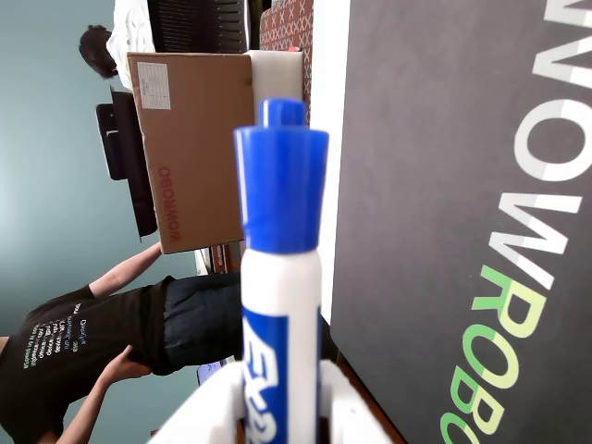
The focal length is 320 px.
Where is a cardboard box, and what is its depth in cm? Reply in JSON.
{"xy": [194, 97], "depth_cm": 55.5}
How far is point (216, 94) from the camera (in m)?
0.570
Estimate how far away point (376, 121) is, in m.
0.272
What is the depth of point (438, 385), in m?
0.252
